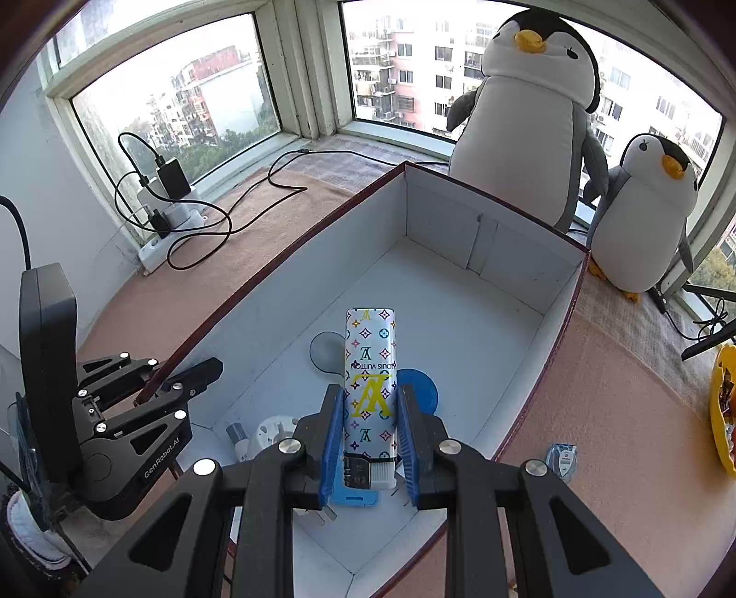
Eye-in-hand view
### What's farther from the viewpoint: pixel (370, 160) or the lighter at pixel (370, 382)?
pixel (370, 160)

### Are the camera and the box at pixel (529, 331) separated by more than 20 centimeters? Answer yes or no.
yes

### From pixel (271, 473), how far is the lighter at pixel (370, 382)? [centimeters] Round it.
6 centimeters

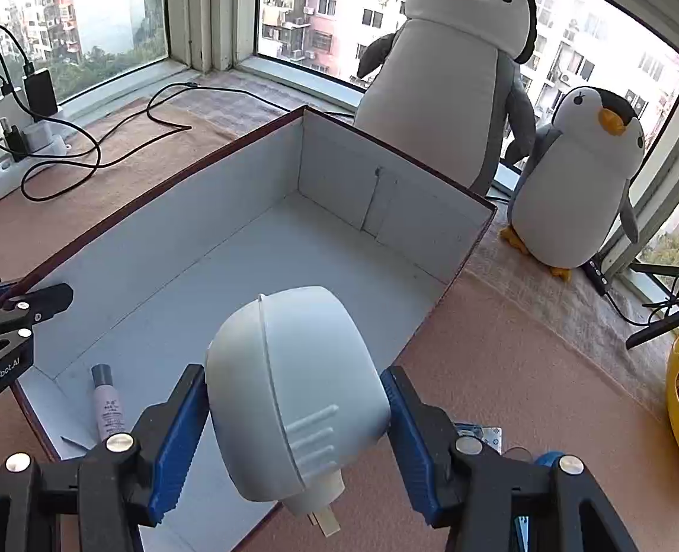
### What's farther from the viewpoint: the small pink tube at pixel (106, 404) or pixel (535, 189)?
pixel (535, 189)

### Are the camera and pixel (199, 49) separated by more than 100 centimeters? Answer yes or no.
no

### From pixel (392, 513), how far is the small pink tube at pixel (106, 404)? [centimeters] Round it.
21 centimeters

